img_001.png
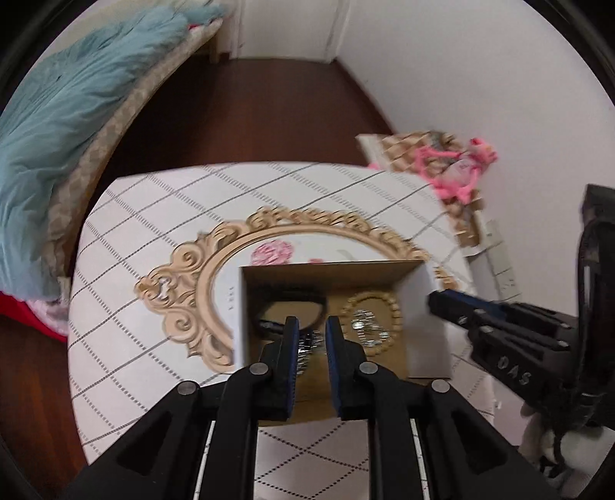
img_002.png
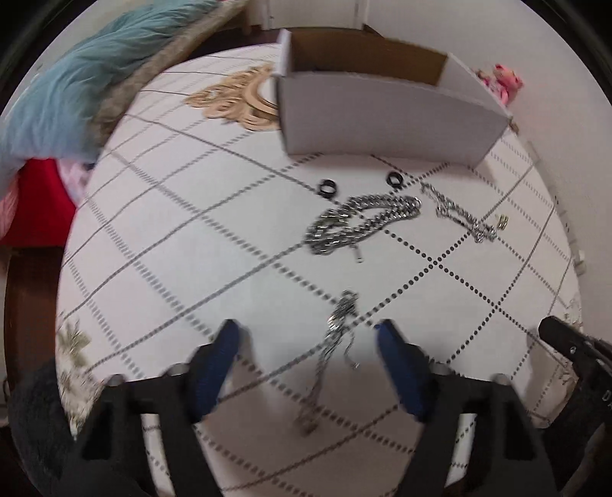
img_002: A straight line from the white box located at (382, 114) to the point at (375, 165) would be 4.4 cm long.
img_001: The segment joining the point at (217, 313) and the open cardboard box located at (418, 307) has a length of 20.9 cm.
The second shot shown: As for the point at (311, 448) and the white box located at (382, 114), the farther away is the white box located at (382, 114).
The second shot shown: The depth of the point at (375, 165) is 16.7 cm.
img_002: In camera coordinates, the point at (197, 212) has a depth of 15.3 cm.
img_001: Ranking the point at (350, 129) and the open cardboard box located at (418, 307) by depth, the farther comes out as the point at (350, 129).
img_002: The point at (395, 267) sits 14.0 cm from the camera.
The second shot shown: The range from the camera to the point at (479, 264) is 14.1 cm.
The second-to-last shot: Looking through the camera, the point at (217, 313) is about 22.7 cm away.
